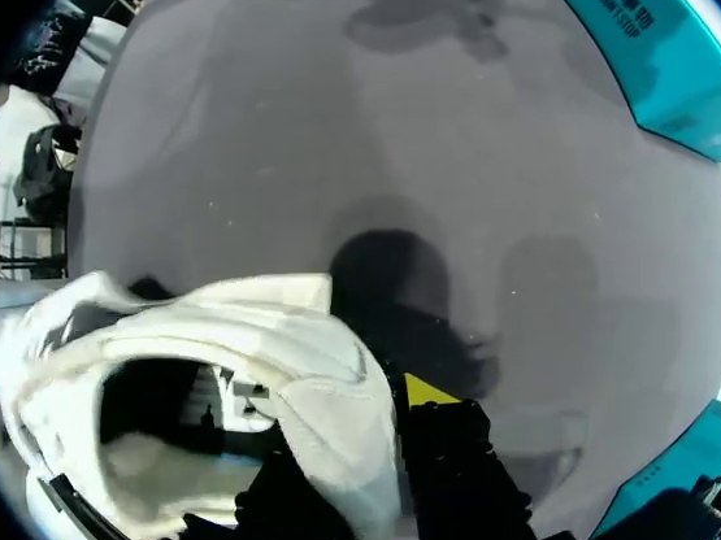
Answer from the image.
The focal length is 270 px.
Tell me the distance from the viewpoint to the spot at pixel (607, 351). 5.3 inches
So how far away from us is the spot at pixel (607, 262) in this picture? 5.3 inches
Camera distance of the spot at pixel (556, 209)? 5.5 inches
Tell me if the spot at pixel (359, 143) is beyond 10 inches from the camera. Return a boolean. False
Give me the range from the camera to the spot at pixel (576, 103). 5.2 inches
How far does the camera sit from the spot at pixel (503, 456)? 5.7 inches
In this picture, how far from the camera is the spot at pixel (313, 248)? 6.1 inches
